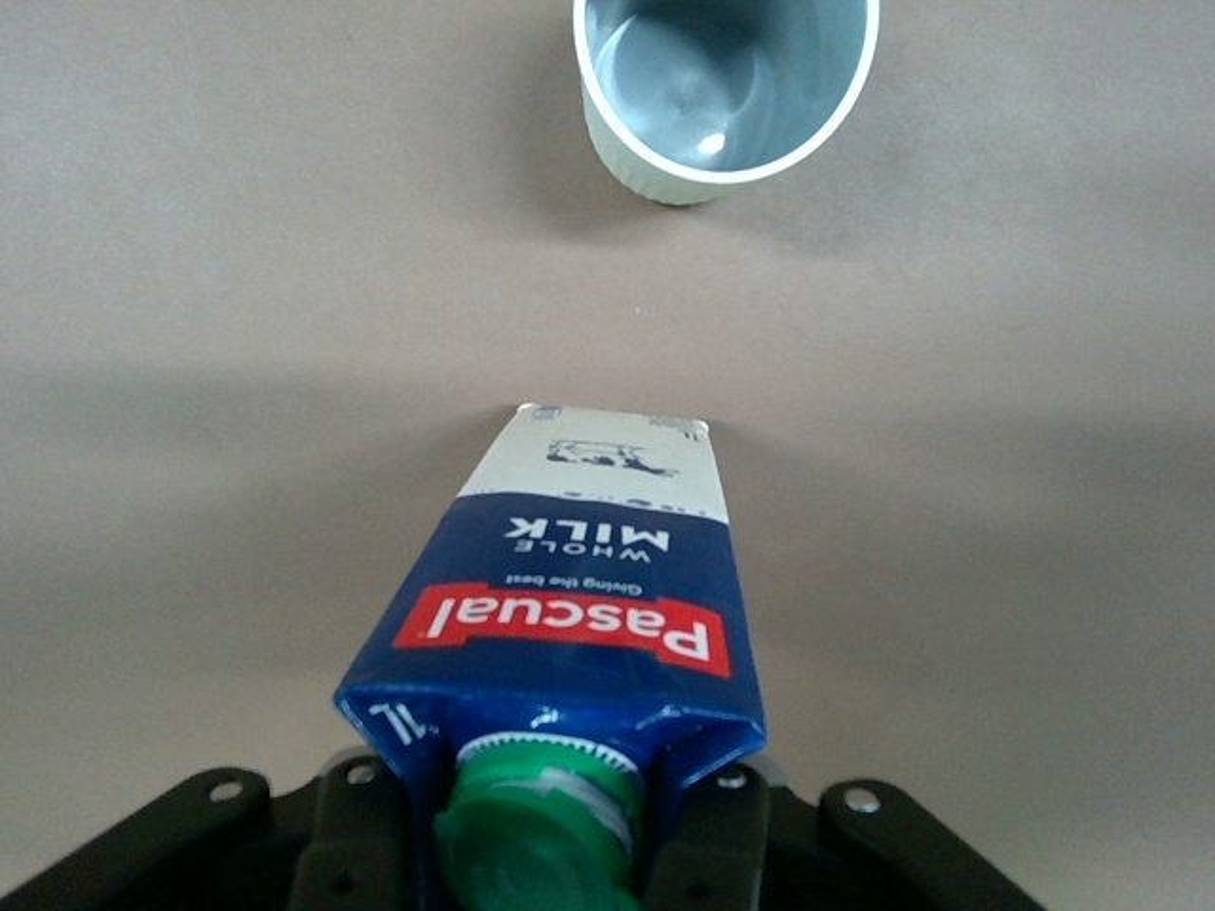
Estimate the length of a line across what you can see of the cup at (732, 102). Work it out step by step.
Real size ≈ 7.5 cm
Edges: (585, 102), (853, 102)
Apparent size = 853 − 585 = 268 px
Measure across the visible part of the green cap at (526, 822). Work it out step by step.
Real size ≈ 2.9 cm
Edges: (435, 822), (636, 822)
Apparent size = 636 − 435 = 201 px
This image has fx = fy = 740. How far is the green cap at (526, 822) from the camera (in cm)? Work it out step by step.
Distance = focal length × real size ÷ apparent size = 740 × 2.9 ÷ 201 = 10.7 cm
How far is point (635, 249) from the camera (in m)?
0.298
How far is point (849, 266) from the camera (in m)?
0.303
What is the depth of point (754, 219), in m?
0.297
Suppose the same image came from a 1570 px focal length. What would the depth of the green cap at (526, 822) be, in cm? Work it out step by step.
Distance = focal length × real size ÷ apparent size = 1570 × 2.9 ÷ 201 = 22.7 cm
